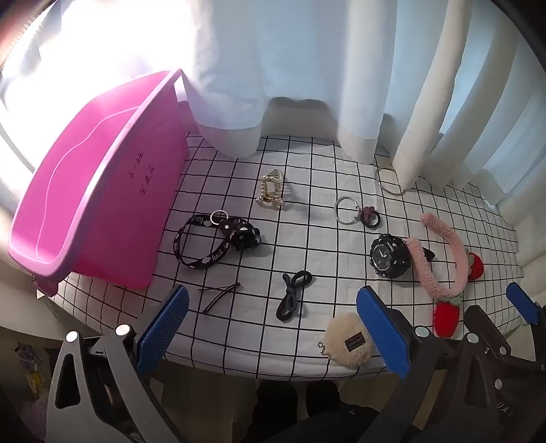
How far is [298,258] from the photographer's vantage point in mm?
302

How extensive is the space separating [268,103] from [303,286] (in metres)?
0.331

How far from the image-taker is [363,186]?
0.360 metres

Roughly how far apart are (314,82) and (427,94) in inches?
7.98

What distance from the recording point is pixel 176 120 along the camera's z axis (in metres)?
0.301

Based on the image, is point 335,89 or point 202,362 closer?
point 202,362

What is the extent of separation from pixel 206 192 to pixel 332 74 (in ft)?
1.005

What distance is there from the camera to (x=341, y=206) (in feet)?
1.122

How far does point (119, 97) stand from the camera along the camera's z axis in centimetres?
26.9

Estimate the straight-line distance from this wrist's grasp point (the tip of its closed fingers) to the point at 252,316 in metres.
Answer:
0.164

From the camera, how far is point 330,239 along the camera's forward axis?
0.315 metres

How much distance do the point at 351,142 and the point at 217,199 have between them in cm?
26.6

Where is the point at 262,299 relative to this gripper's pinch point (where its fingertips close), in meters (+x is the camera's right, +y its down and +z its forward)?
(-0.014, 0.064, 0.147)

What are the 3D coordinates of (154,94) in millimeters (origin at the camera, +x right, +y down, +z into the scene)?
(-152, -170, 196)

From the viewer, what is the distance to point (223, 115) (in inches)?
12.00

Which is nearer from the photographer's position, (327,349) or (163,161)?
(327,349)

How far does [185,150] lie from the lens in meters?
0.371

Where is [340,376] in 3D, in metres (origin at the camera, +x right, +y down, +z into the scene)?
(0.096, 0.212, 0.233)

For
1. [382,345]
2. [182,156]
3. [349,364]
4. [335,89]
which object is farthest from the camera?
[182,156]

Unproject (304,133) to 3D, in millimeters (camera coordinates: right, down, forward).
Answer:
(67, -200, 411)

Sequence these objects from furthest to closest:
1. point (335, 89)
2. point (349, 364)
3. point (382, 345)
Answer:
point (335, 89)
point (349, 364)
point (382, 345)

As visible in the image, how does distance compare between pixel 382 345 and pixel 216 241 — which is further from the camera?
pixel 216 241

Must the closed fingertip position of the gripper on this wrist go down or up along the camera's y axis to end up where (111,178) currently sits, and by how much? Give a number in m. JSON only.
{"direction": "up", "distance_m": 0.085}

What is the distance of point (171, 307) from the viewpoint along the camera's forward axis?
0.291ft

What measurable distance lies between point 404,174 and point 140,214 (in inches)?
17.52

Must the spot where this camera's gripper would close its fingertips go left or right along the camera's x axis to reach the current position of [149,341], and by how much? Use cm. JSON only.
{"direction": "left", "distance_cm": 4.9}

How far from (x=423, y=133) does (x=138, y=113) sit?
0.395m
